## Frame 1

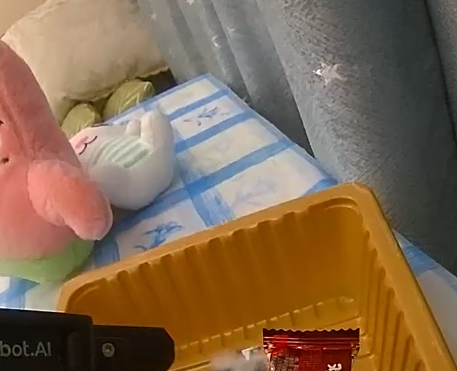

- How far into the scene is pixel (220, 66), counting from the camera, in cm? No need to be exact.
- 76 cm
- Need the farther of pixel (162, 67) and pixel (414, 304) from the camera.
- Pixel (162, 67)
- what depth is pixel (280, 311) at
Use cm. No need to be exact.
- 31 cm
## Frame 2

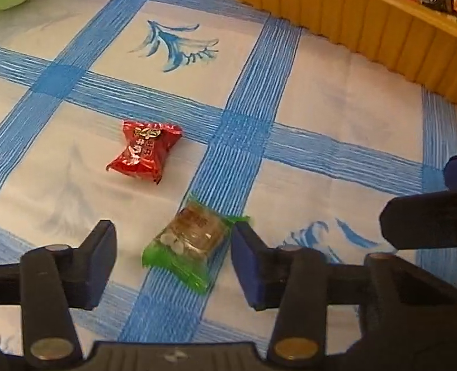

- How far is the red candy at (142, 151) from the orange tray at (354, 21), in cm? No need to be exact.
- 15 cm
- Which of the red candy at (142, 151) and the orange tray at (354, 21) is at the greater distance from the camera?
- The orange tray
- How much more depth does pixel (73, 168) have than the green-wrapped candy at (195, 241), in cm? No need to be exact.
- 3 cm
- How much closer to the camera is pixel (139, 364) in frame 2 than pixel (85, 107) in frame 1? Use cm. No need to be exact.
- 121 cm
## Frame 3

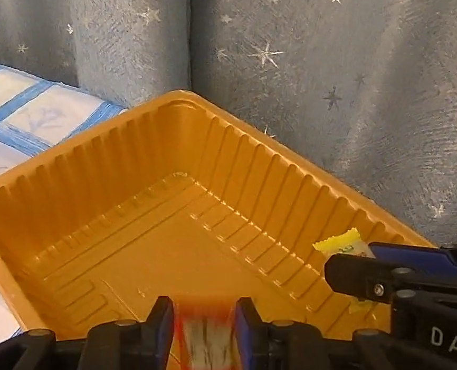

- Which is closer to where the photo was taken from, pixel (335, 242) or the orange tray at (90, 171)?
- Pixel (335, 242)
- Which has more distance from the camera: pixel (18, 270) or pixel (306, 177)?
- Pixel (306, 177)
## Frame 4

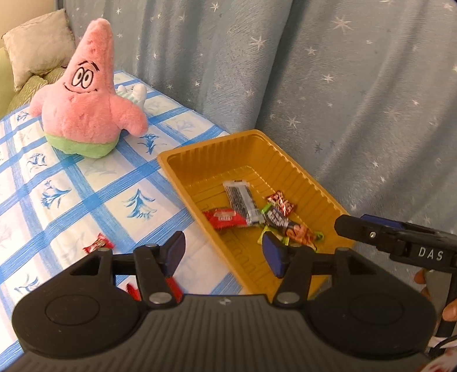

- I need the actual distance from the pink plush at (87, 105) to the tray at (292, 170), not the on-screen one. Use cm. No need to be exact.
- 36 cm
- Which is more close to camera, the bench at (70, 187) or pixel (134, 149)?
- The bench at (70, 187)
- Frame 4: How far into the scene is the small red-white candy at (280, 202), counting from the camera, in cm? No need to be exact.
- 36 cm
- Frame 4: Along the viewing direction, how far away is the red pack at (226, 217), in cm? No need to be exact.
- 28 cm
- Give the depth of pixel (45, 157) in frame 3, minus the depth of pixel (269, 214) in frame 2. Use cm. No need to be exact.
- 6 cm
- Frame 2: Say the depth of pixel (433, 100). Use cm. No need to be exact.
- 24 cm
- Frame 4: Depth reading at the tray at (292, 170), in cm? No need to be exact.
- 37 cm
